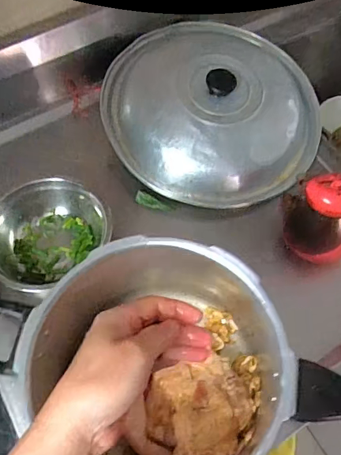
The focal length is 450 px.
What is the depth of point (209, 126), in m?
0.639
